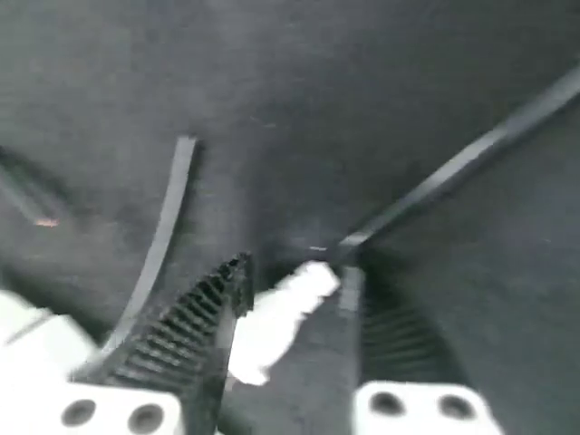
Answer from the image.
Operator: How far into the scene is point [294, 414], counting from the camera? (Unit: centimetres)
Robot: 13.8
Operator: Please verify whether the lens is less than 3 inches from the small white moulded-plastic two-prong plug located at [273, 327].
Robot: Nope
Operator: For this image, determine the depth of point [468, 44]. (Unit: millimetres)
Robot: 90
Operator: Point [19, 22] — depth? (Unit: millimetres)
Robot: 111
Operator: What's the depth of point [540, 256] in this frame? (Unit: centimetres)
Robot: 10.2
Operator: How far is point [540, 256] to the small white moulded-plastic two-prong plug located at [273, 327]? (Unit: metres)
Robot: 0.072
